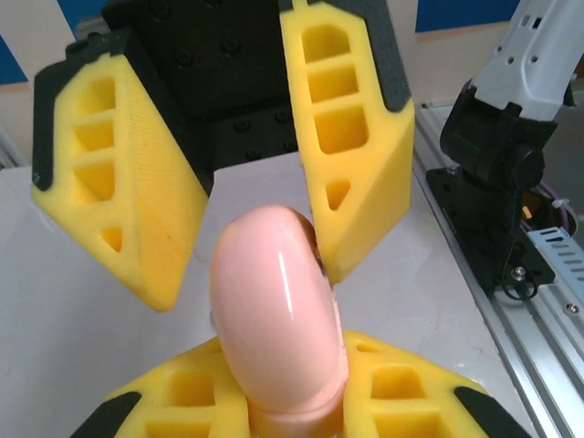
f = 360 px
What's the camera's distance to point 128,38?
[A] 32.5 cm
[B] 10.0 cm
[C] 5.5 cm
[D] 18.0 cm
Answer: [B] 10.0 cm
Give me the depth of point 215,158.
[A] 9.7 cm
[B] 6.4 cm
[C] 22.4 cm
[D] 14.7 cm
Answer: [D] 14.7 cm
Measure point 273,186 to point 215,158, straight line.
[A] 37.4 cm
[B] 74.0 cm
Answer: [A] 37.4 cm
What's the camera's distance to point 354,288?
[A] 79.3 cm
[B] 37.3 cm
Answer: [B] 37.3 cm
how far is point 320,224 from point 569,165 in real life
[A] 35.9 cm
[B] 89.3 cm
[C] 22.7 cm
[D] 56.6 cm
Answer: [D] 56.6 cm
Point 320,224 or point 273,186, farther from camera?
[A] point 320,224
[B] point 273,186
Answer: [B] point 273,186
